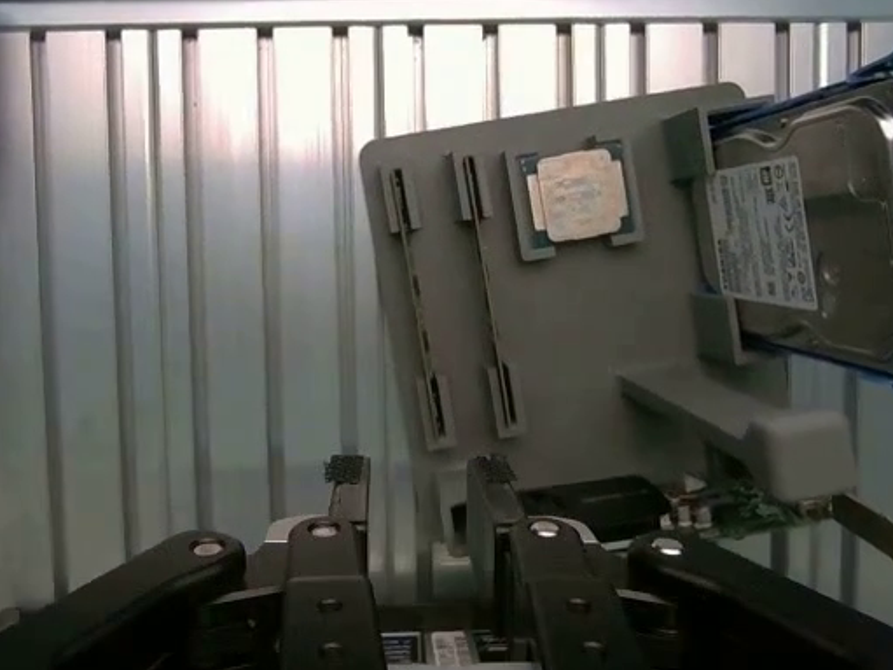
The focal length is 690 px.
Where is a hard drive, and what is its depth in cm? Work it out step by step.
Position in the image: (816, 235)
Endpoints: (819, 95), (819, 355)
Size in the image = 355 - 95 = 260 px
Physical size ≈ 10.3 cm
Depth = focal length * physical size / size in the image = 690 * 10.3 / 260 = 27.3 cm
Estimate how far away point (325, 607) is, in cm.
8.5
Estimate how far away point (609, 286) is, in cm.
36.3
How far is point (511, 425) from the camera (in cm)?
34.4
